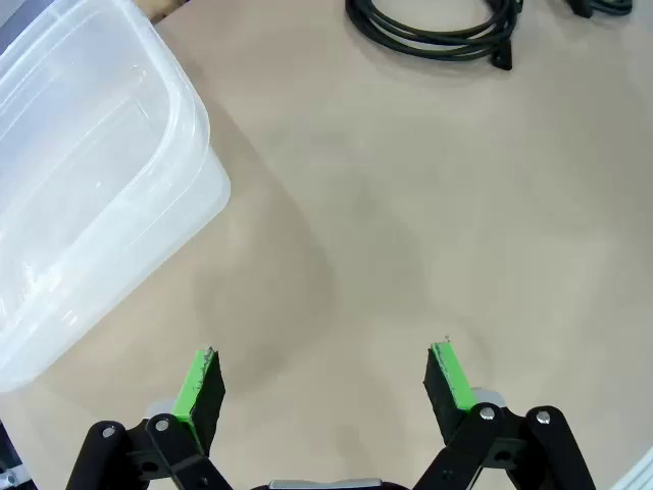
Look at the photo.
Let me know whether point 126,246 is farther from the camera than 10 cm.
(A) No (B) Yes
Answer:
(B) Yes
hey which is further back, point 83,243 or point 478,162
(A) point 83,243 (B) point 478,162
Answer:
(B) point 478,162
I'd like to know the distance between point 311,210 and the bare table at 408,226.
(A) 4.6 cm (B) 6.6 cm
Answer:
(B) 6.6 cm
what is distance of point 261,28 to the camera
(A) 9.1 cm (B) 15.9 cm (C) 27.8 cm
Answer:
(C) 27.8 cm
